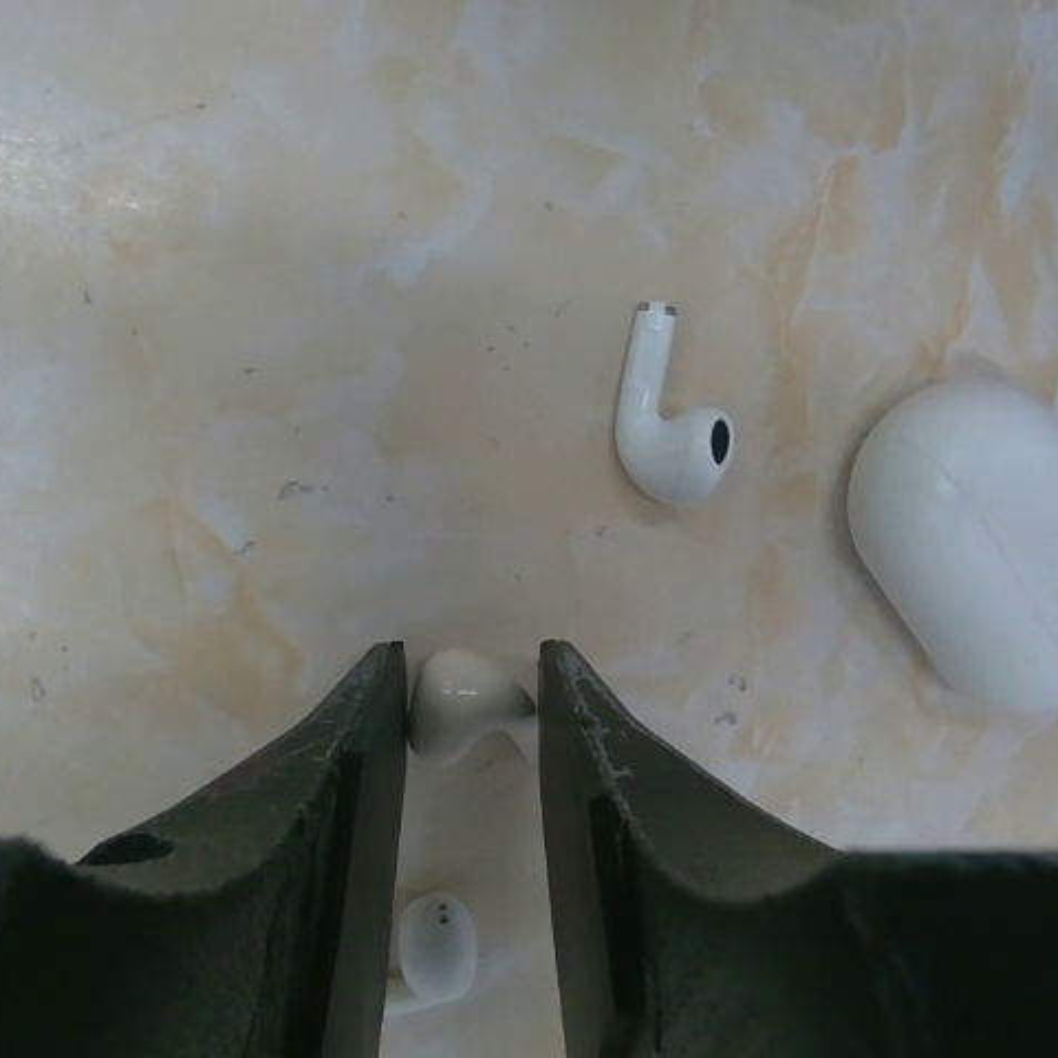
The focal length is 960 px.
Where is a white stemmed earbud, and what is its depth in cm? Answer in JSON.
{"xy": [472, 704], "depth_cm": 15.2}
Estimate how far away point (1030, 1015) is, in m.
0.032
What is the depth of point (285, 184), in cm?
13.1
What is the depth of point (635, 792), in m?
0.090
